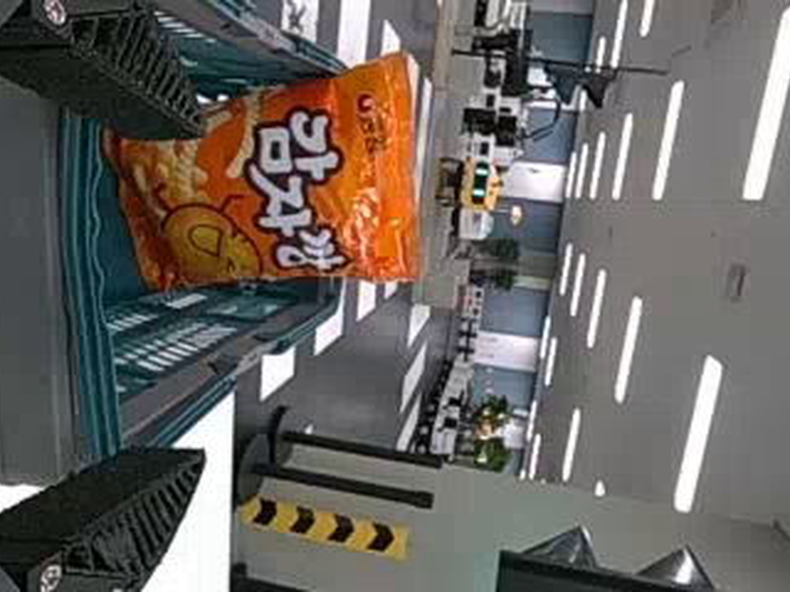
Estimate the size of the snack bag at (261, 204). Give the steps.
True span ≈ 22.2 cm
Edges: (135, 238), (411, 164)
Apparent span = √((411 - 135)² + (238 - 164)²) = 286 px
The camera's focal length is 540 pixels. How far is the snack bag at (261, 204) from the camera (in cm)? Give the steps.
Depth = focal length · true span / apparent span = 540 · 22.2 / 286 = 41.9 cm
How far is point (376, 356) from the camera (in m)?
5.064
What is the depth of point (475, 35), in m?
6.137
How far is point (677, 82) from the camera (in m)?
5.678
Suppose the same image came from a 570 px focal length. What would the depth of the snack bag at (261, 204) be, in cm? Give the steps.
Depth = focal length · true span / apparent span = 570 · 22.2 / 286 = 44.2 cm
